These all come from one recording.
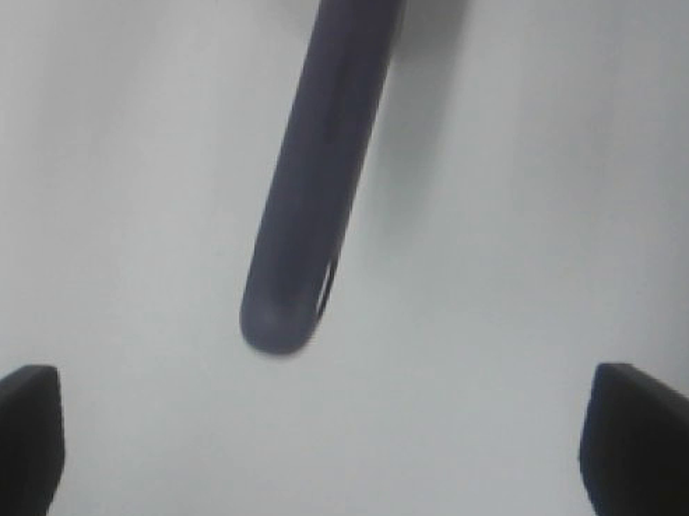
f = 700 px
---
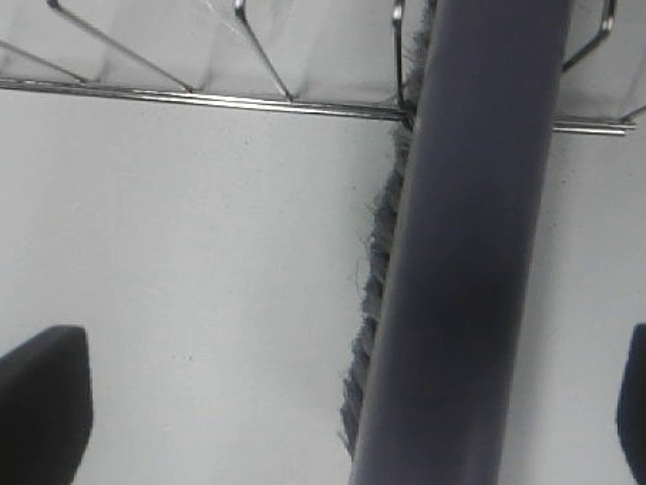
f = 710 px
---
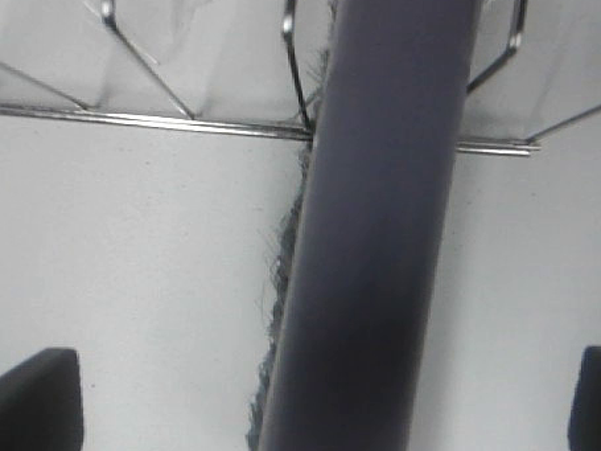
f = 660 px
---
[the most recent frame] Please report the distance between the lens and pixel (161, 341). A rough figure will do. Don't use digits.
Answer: Two hundred thirty-seven millimetres.
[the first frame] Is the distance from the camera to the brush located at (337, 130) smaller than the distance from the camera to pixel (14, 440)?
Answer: No.
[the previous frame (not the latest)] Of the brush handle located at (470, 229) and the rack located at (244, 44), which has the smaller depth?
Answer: The brush handle.
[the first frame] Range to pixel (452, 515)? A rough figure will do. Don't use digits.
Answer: Three hundred sixty-three millimetres.
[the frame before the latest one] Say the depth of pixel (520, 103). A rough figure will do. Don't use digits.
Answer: One hundred forty-six millimetres.
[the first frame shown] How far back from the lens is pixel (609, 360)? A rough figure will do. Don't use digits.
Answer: Three hundred fifty-four millimetres.
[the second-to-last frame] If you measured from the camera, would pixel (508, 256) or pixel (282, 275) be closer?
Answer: Pixel (508, 256).
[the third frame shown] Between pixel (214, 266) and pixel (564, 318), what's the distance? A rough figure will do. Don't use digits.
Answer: One hundred twenty-four millimetres.
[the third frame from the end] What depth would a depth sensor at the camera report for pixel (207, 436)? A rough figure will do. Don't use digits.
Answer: Three hundred sixty-three millimetres.
